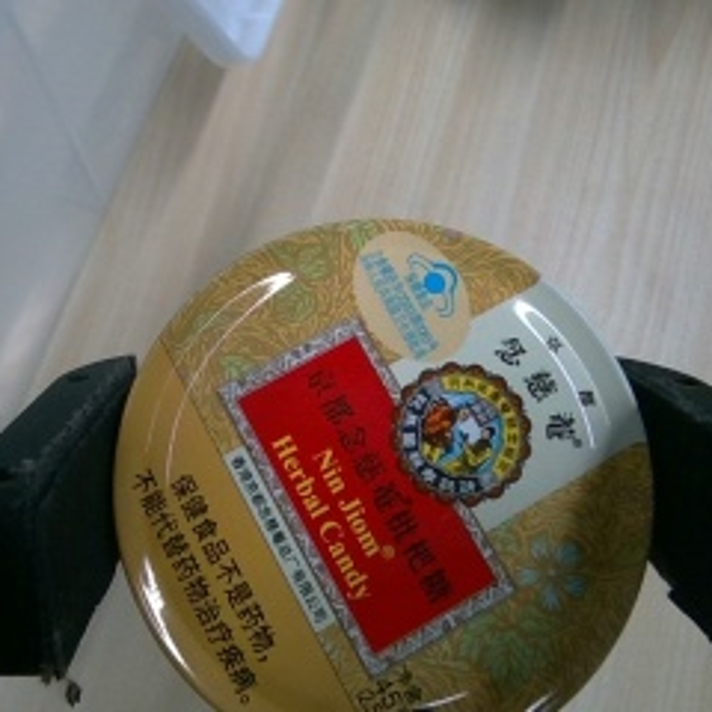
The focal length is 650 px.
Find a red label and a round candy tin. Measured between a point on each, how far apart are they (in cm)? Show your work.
Red label: pixel (404, 559), depth: about 7.7 cm
Round candy tin: pixel (381, 485), depth: about 7.8 cm
Gap across the image: about 0.9 cm
Depth gap = 7.8 - 7.7 = 0.1 cm
Straight-line distance = sqrt(gap across the image^2 + depth gap^2) = sqrt(0.9^2 + 0.1^2) = 0.9 cm
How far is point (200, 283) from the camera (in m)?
0.198
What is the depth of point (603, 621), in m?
0.077
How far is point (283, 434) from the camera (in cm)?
7.9
